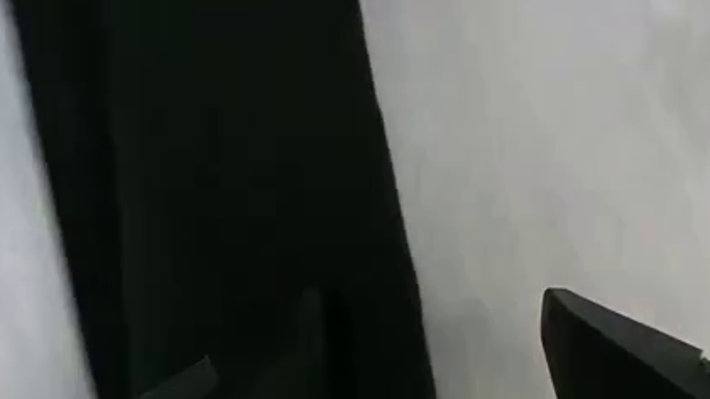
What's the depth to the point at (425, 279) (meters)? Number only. 0.135
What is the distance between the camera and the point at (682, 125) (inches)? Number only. 5.9
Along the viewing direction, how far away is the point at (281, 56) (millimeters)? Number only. 142
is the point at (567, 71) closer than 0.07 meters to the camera nope
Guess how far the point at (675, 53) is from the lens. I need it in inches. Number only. 6.1
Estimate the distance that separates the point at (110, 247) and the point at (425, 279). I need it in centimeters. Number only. 7.5
